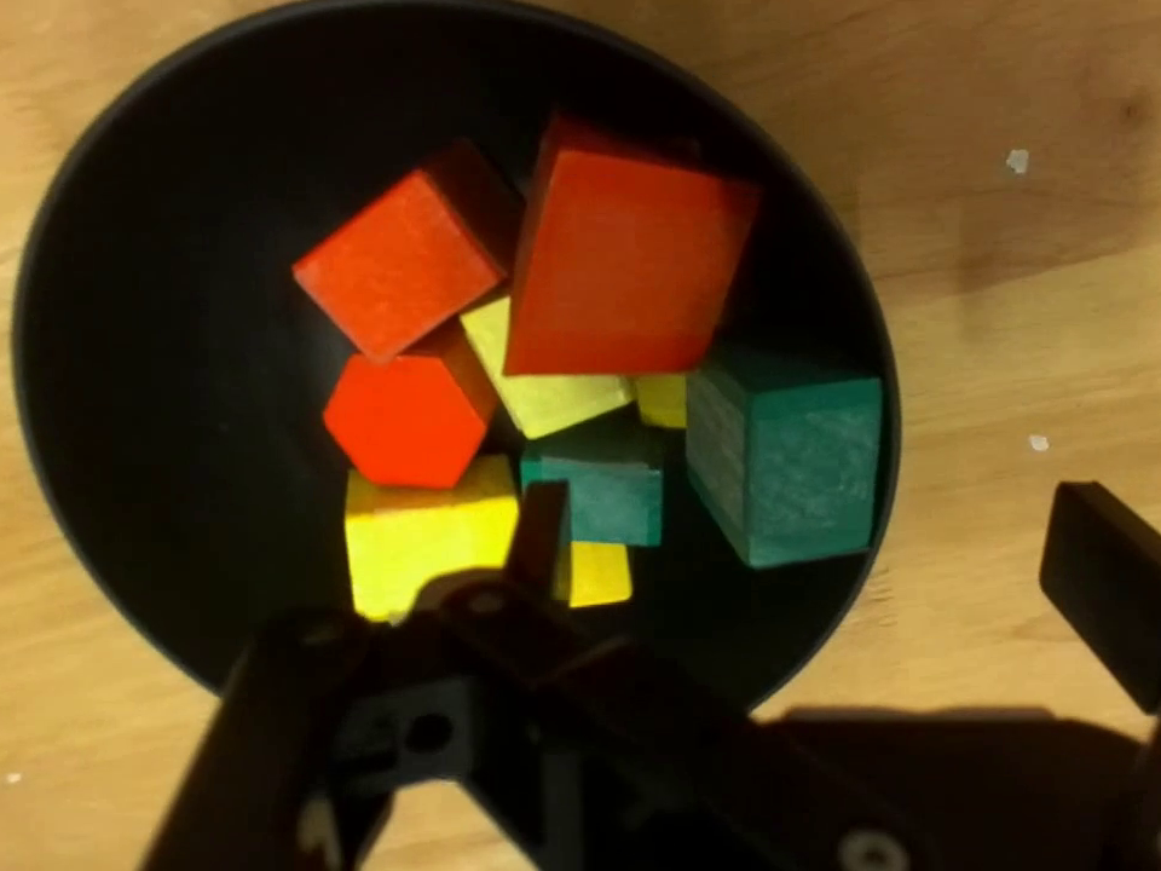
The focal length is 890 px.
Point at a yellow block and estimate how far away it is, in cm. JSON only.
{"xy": [431, 549], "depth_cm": 21.4}
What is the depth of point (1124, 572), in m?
0.136
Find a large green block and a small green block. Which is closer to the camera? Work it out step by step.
Large green block: pixel (812, 472), depth ~ 17.0 cm
Small green block: pixel (618, 502), depth ~ 21.3 cm
Compare the depths: 17.0 < 21.3
Closer to the camera: large green block
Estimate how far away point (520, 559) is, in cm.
12.7
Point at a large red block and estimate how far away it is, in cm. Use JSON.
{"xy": [630, 259], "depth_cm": 16.0}
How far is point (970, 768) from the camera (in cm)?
8.8
